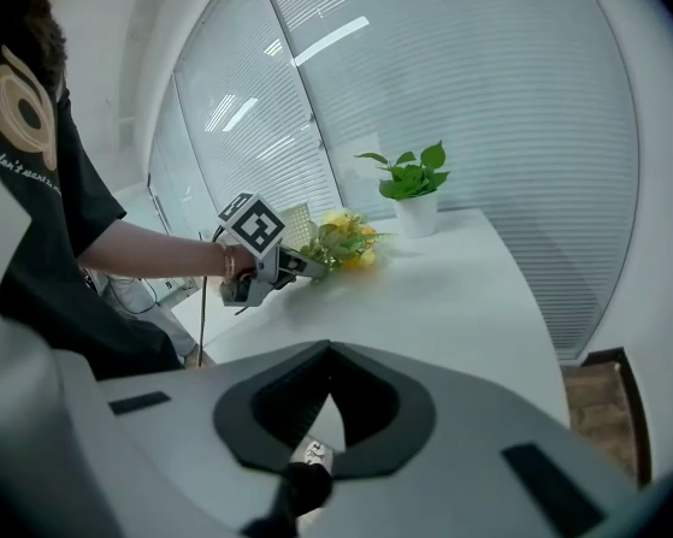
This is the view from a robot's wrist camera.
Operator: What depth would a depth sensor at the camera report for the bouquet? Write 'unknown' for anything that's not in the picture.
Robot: 32.9cm
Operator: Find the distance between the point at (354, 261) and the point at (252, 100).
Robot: 89.2cm
